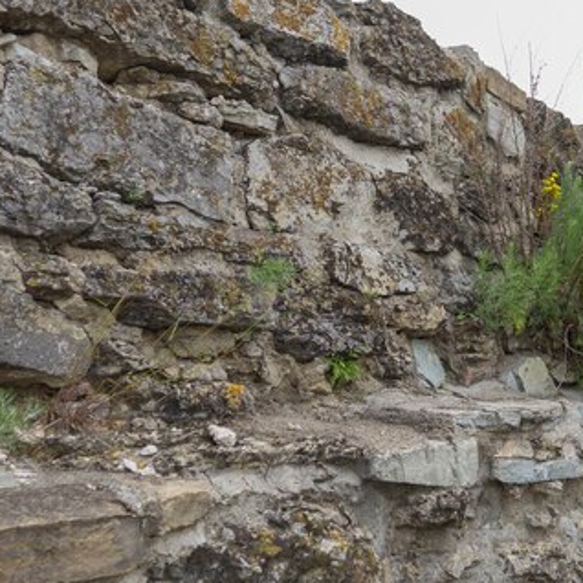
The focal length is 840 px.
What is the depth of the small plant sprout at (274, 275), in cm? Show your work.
Opposite edges: (248, 271), (295, 271)
Actual size ≈ 9.5 cm
Size in the image = 295 - 248 = 47 px
Distance = focal length * actual size / size in the image = 840 * 9.5 / 47 = 169.8 cm
